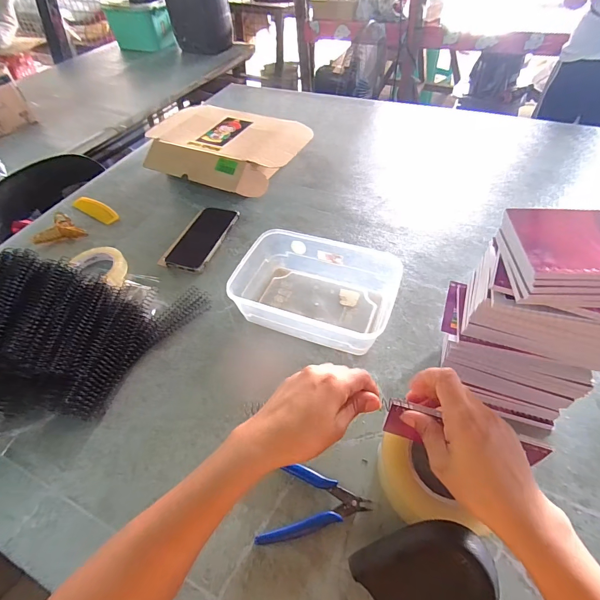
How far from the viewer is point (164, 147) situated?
0.81 m

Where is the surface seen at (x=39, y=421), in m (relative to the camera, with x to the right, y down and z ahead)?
(-0.352, 0.164, 0.468)

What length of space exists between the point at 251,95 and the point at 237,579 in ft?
4.15

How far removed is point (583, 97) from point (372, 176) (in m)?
1.31

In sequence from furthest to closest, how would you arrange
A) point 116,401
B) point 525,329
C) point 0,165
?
point 0,165
point 116,401
point 525,329

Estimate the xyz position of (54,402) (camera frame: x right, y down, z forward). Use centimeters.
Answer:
(-33.0, 13.8, 46.6)

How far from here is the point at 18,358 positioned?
412 mm

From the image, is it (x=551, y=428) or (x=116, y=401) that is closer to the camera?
(x=551, y=428)

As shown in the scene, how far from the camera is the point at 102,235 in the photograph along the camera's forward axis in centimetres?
72.2

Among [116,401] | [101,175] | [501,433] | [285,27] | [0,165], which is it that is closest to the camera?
[501,433]

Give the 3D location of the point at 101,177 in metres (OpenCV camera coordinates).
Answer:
(-0.501, -0.309, 0.873)

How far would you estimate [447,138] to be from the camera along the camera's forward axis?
0.90m

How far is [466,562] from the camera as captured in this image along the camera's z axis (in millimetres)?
300

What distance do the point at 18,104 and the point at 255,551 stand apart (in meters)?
1.97

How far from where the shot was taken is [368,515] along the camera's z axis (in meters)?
0.37

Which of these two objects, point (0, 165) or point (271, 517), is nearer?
point (271, 517)

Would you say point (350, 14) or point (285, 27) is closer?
point (350, 14)

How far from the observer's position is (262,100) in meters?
1.13

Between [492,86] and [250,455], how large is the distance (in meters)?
2.54

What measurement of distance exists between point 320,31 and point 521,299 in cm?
215.7

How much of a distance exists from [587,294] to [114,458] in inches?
20.24

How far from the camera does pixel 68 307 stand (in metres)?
0.48

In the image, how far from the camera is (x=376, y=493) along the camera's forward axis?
38.4 cm
